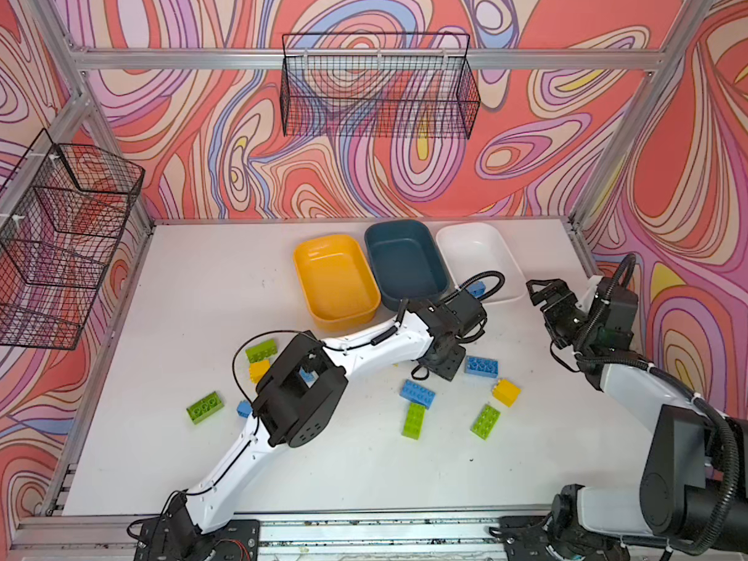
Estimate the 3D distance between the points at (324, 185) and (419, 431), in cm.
66.4
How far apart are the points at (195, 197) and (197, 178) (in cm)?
6.9
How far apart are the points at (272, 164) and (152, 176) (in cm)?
31.8
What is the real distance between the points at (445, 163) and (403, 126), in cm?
15.8
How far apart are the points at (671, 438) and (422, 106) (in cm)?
82.0
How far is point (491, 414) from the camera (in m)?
0.89
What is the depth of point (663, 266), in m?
0.95
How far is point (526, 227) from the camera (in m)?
1.28
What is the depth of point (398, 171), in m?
1.18
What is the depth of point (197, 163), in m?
1.15
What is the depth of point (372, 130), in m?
1.10
